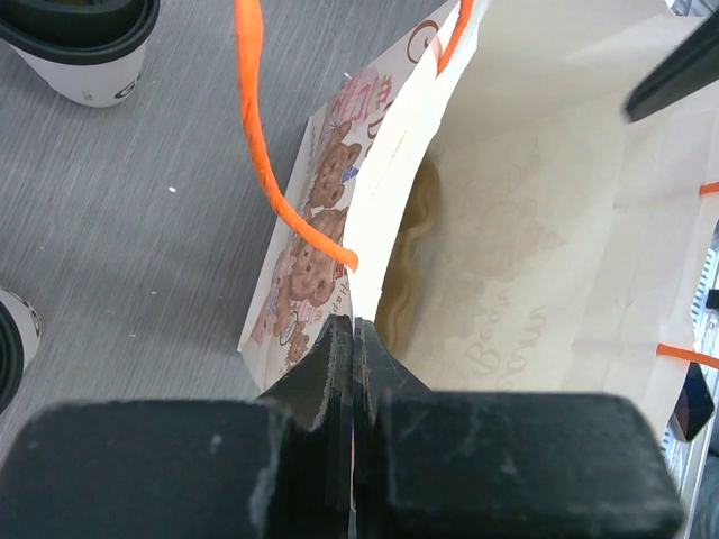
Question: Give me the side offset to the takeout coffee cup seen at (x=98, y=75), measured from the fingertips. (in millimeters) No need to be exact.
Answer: It comes to 145 millimeters left.

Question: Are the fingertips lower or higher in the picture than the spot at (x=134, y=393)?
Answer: In the picture, the fingertips appear higher than the spot at (x=134, y=393).

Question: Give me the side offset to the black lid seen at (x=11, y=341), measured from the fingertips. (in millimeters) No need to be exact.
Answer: It comes to 163 millimeters left.

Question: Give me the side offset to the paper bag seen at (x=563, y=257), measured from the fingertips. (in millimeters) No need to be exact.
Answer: It comes to 113 millimeters right.

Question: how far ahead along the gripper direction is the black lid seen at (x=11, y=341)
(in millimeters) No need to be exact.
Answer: Approximately 27 millimeters.

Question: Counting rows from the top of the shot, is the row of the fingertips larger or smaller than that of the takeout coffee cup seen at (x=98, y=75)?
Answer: The row number is larger for the fingertips.

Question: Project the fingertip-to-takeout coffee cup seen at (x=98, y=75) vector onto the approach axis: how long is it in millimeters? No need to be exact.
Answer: It's 166 millimeters.

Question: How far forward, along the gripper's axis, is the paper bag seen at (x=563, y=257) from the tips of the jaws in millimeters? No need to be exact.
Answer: Roughly 75 millimeters ahead of the tips.

